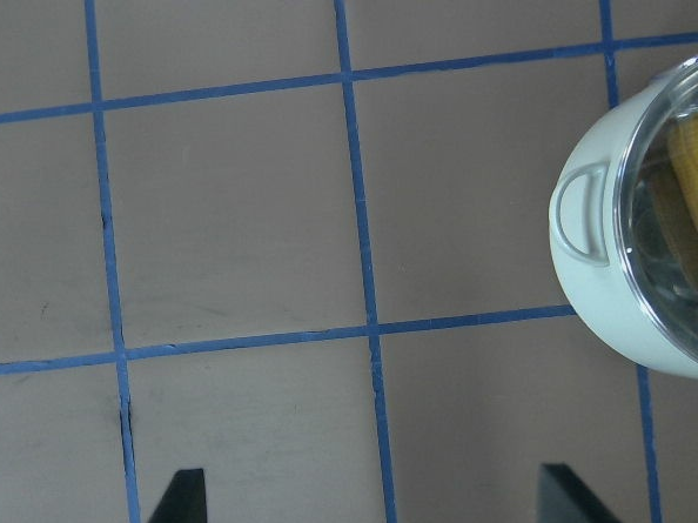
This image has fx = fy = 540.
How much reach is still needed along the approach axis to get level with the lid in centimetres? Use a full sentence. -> Measured along the approach axis, the fingertips are short of the lid by 28.9 centimetres.
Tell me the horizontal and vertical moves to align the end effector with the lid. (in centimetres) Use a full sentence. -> You point straight at the lid after moving 25.5 centimetres right and 11.5 centimetres up.
